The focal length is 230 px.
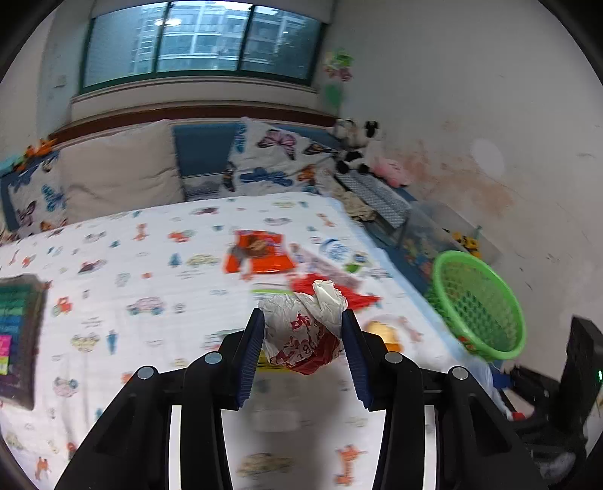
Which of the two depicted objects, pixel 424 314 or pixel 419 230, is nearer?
pixel 424 314

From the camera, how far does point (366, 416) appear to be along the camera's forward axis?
0.20 m

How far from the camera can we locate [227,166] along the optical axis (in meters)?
1.06

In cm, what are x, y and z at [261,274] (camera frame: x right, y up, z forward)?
(-5.8, -2.6, 34.0)

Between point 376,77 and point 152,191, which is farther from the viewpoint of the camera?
point 376,77

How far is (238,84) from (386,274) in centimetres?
176.9

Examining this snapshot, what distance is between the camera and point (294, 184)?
3.629 ft

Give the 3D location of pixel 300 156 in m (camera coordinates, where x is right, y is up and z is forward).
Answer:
(-0.001, 0.519, 1.125)

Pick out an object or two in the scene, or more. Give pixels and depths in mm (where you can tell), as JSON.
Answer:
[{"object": "orange snack packet", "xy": [260, 253], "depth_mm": 336}, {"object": "patterned bed sheet", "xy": [151, 283], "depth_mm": 278}, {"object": "green mesh basket", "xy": [479, 305]}, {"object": "dark box", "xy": [19, 332]}]

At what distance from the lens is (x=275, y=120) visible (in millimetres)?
1310

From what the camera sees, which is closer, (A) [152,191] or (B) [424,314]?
(B) [424,314]

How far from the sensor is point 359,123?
130.4 cm

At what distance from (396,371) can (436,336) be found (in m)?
0.31

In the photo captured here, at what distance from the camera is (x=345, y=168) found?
127.2 cm

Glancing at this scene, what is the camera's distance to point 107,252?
0.958ft

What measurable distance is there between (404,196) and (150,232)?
112.3 cm

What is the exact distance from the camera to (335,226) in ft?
1.59

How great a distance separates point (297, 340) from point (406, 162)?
133.1cm
